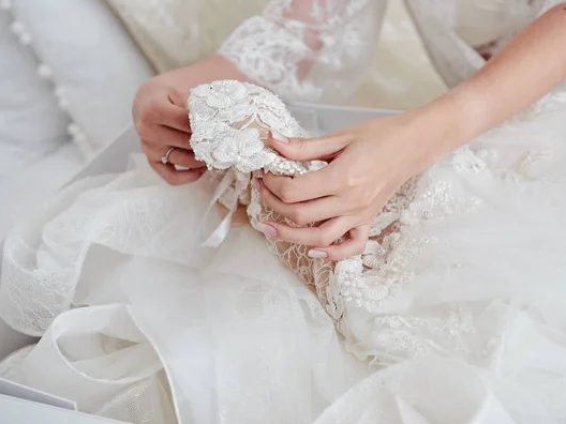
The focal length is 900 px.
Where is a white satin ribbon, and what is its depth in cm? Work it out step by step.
Pixel: (226, 221)
Edges: (210, 246), (231, 169)
Apparent size = sqrt((231 - 210)^2 + (246 - 169)^2) = 80 px
Real size: about 5.7 cm
Depth = focal length * real size / apparent size = 900 * 5.7 / 80 = 64.1 cm
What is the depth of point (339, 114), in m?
0.900
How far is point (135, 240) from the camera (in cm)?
69.4
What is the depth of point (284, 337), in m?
0.612
